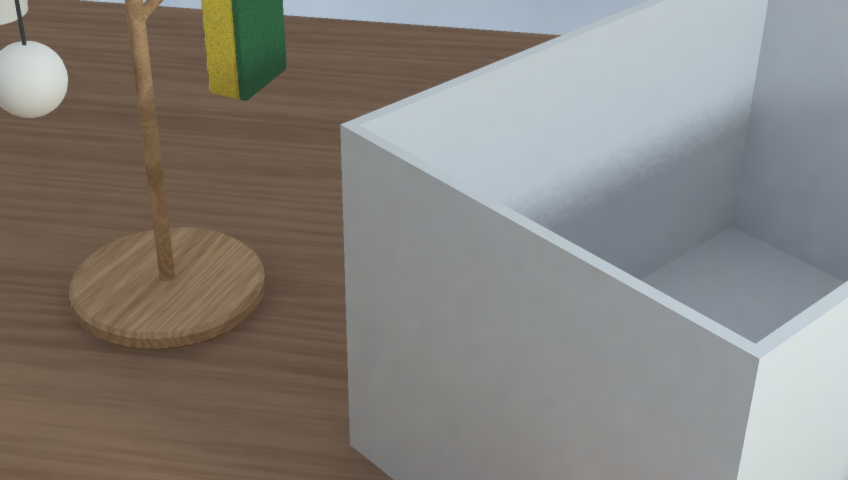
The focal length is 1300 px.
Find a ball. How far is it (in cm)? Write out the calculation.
Position in the image: (31, 79)
Edge pixels: (34, 42), (34, 117)
Apparent span = 117 - 42 = 75 px
True span ≈ 4.1 cm
Depth = focal length × true span / apparent span = 1300 × 4.1 / 75 = 71.1 cm
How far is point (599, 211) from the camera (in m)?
0.86
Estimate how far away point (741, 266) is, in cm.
95.1
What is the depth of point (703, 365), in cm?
53.6
